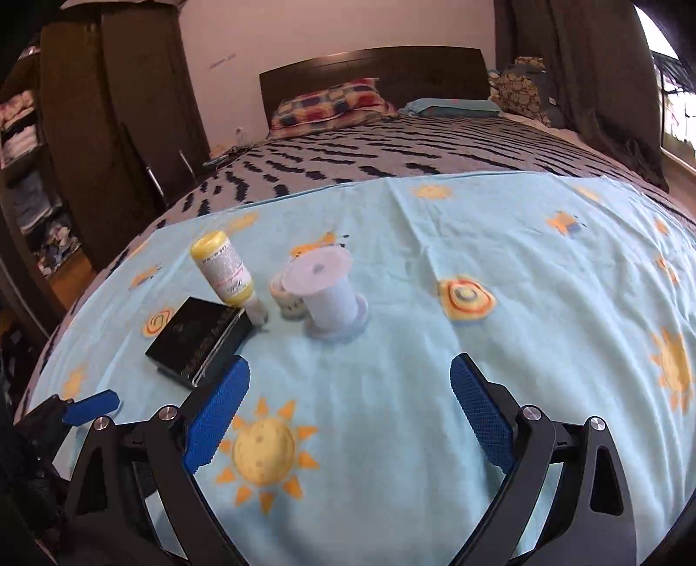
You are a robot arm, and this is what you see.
How far from the camera would you say the flat black box is? Give it in metres. 0.169 metres.
what is distance of the spot at (393, 230) to the camera
Give it in metres. 0.269 metres.
Find a yellow bottle. Give the pixel, then the depth in metres. (224, 268), 0.175 metres
Roughly how far is the spot at (442, 258) from the spot at (508, 387) in the actual scene? Give it in metres. 0.124 metres.
